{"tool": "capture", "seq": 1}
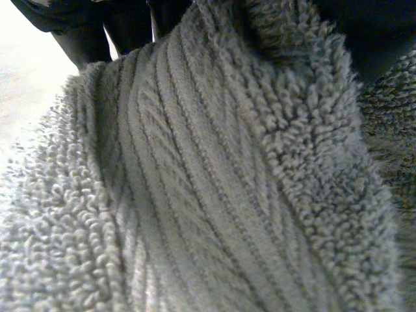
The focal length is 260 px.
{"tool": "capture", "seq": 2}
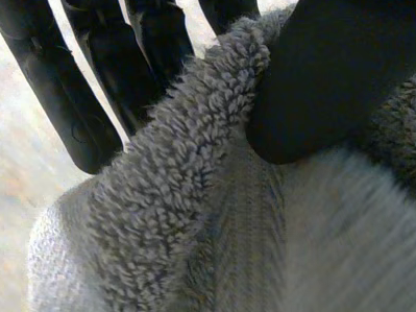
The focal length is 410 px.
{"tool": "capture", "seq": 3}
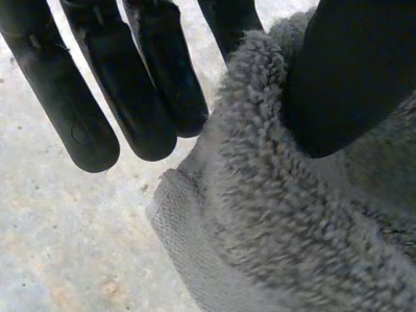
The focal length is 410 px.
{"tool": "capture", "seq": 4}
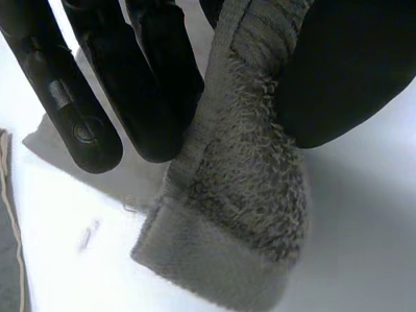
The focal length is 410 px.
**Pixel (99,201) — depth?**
The camera is 30.6 cm from pixel (99,201).

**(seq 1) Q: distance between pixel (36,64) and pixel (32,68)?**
approx 1.2 cm

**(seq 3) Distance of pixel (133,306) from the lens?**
Roughly 52.6 cm from the viewpoint.

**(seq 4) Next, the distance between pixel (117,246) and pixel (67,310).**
Roughly 5.7 cm.

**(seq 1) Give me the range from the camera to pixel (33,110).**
55.2 cm or so.

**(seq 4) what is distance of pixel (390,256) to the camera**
About 20.4 cm from the camera.

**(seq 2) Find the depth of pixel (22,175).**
About 55.1 cm from the camera.

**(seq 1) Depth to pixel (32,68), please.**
55.7 cm from the camera.

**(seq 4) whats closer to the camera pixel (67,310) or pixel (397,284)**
Pixel (397,284), by the look of it.

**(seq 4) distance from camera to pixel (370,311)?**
That's 20.0 cm.

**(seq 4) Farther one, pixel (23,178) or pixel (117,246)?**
That would be pixel (23,178).

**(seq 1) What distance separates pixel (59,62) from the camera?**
57.1 cm.

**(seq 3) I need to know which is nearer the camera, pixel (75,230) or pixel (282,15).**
Looks like pixel (75,230).

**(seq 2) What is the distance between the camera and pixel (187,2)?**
About 63.2 cm from the camera.

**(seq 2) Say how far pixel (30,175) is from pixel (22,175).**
That's roughly 1.1 cm.

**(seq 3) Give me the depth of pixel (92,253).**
Depth: 54.2 cm.

